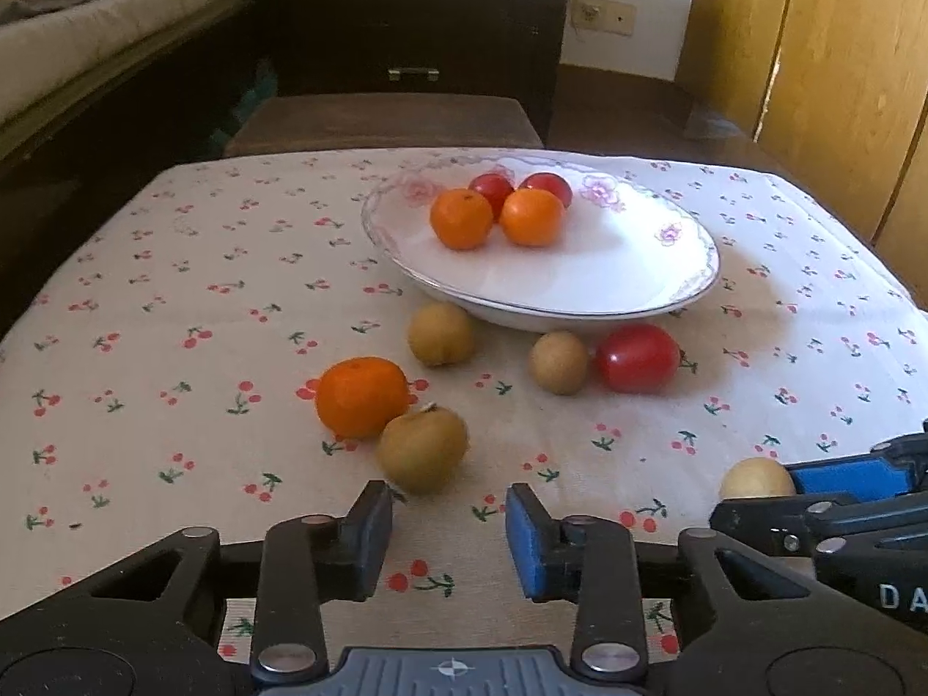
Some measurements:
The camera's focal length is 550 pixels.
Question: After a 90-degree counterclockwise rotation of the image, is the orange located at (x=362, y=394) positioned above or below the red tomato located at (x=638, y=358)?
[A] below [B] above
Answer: A

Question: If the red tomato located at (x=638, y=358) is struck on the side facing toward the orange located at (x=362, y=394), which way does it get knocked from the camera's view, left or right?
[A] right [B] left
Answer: A

